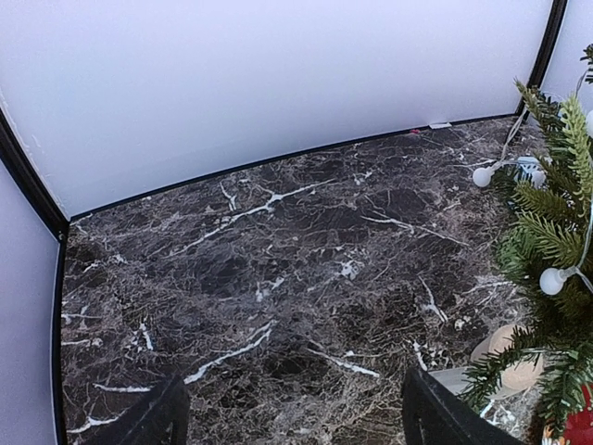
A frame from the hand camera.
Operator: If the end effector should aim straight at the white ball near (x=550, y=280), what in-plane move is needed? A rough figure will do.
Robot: 14 cm to the right and 0 cm up.
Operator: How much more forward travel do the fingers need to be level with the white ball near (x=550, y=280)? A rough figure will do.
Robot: About 5 cm.
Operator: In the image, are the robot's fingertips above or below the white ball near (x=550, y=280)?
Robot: Below.
